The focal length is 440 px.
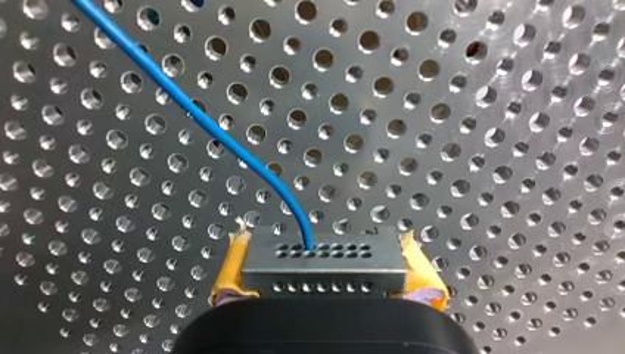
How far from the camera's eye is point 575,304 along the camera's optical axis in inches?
9.75

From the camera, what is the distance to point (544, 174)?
212mm

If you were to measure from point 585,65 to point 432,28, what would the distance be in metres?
0.069

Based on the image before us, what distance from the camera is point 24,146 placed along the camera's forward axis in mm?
204

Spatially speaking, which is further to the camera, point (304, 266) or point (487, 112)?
point (487, 112)

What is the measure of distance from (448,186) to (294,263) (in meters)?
0.127

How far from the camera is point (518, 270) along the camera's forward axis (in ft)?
0.791

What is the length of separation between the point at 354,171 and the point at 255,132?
0.165 feet

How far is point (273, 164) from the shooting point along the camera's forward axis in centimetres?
21.3

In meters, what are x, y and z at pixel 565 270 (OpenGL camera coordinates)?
(0.134, -0.043, -0.238)

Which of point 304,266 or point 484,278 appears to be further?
point 484,278

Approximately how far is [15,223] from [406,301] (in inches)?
8.51

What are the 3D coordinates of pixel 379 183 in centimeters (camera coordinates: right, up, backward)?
(3.1, 0.3, -21.4)

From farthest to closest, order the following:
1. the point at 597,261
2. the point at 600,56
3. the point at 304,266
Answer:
the point at 597,261 → the point at 600,56 → the point at 304,266

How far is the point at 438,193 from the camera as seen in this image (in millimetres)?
217

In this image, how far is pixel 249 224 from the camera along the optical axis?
0.735 feet

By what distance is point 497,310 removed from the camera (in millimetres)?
251
